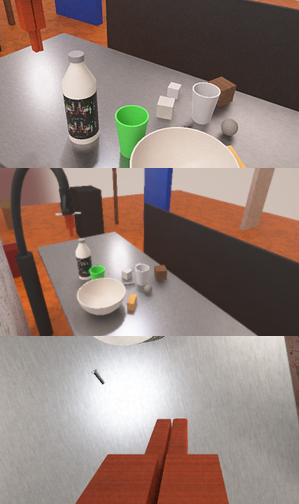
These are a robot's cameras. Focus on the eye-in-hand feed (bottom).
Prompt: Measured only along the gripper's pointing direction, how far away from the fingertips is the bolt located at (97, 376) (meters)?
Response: 0.191m

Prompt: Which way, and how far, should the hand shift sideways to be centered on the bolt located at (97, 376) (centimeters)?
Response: 11.3cm to the left

